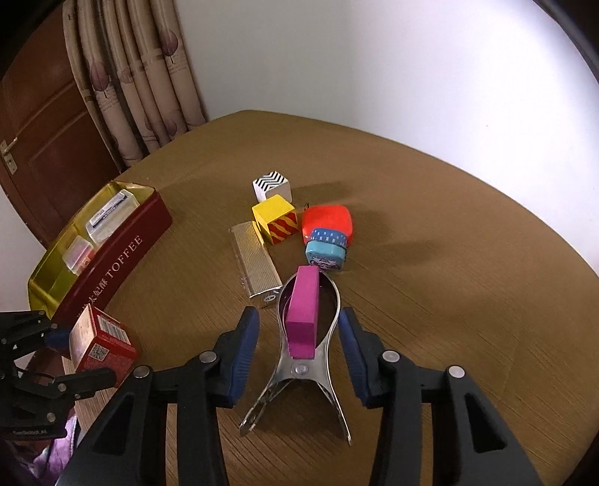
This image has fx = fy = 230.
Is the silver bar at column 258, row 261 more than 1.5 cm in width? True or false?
True.

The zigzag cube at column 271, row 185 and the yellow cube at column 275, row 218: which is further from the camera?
The zigzag cube.

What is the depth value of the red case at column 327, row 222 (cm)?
20.0 cm.

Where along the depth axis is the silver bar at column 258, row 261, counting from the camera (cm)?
19.0 cm.

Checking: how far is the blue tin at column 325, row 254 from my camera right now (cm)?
17.3 cm.

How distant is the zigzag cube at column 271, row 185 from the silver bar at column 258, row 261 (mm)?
90 mm.

